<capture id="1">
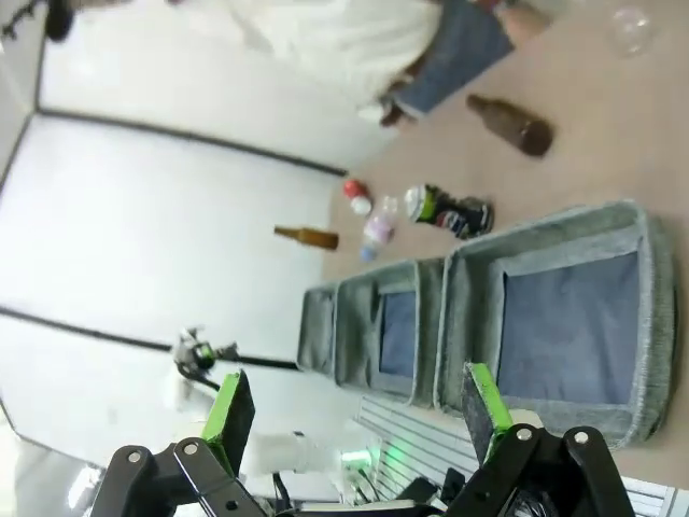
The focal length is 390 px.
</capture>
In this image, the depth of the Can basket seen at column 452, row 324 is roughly 1.6 ft.
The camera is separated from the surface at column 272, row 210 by 5.9 ft.
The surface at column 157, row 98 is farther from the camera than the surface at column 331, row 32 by 3.0 ft.
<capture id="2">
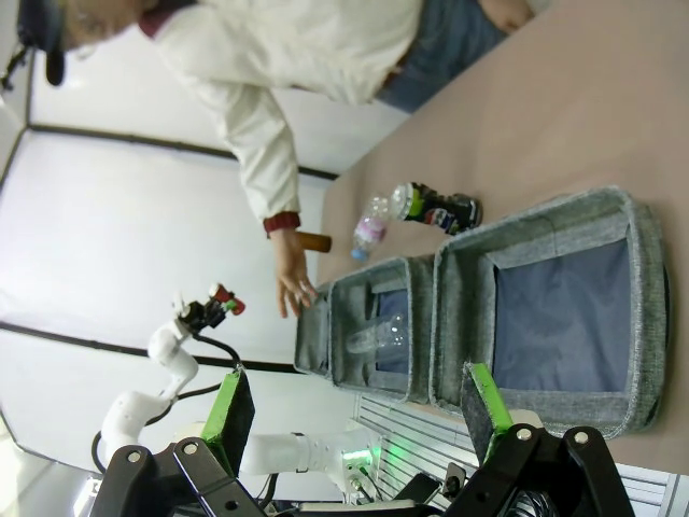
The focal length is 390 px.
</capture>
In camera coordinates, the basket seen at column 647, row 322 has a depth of 0.8 ft.
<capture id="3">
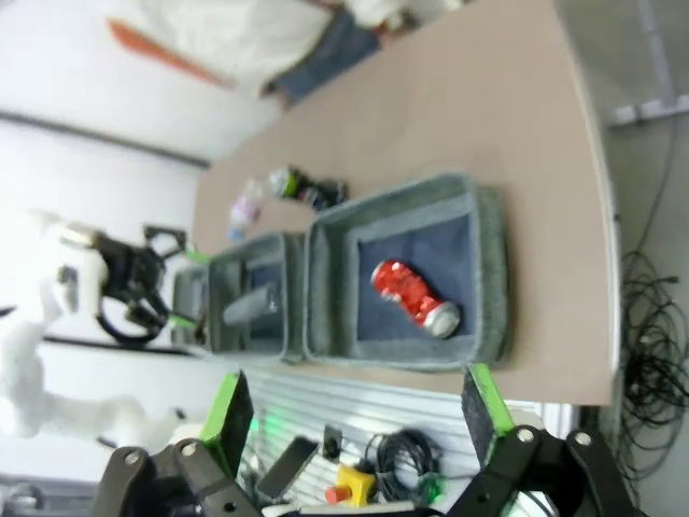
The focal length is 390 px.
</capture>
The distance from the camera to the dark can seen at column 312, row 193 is 2.1 ft.
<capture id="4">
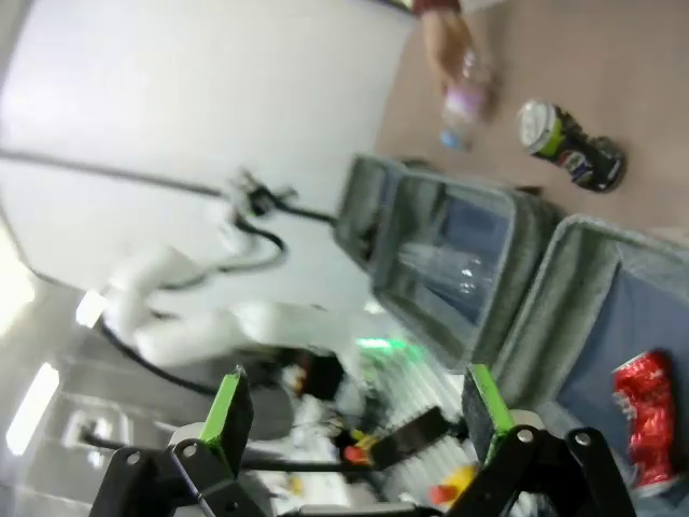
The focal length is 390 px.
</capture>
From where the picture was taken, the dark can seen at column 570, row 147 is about 1.1 ft away.
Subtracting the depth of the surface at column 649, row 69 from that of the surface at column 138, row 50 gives 2.7 ft.
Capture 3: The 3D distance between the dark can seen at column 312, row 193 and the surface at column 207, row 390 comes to 4.3 ft.
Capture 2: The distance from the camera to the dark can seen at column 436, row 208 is 1.8 ft.
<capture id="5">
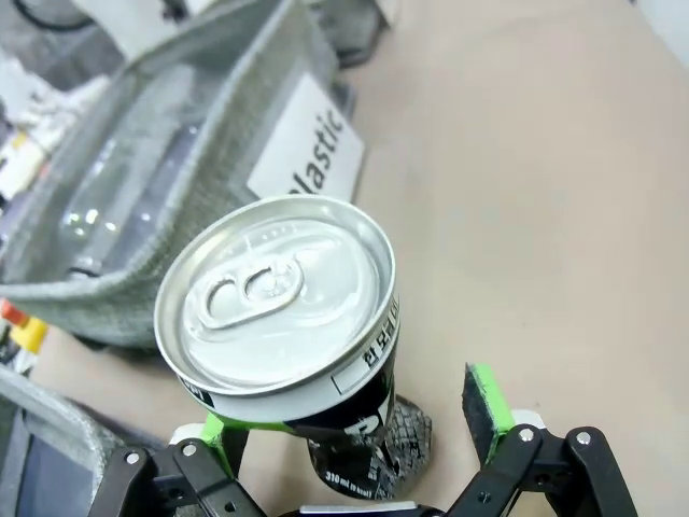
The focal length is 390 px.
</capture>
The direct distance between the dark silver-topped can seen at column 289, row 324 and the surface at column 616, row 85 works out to 1.2 ft.
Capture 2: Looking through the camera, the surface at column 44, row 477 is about 6.3 ft away.
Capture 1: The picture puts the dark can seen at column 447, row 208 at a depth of 1.8 ft.
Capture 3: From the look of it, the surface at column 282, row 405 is 3.2 ft from the camera.
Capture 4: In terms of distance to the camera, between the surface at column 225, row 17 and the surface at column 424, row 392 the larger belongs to the surface at column 225, row 17.
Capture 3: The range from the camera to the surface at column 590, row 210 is 1.2 ft.
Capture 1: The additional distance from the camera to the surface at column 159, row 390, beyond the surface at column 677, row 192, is 3.8 ft.
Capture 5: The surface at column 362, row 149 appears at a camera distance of 0.9 ft.
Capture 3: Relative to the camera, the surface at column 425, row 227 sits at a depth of 1.7 ft.
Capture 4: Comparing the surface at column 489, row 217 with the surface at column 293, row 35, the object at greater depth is the surface at column 293, row 35.
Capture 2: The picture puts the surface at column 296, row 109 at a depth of 5.7 ft.
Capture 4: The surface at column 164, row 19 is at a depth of 3.5 ft.
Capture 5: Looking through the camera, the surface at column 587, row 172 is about 0.7 ft away.
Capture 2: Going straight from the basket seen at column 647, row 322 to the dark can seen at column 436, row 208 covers 1.1 ft.
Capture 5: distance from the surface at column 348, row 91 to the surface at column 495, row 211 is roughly 0.6 ft
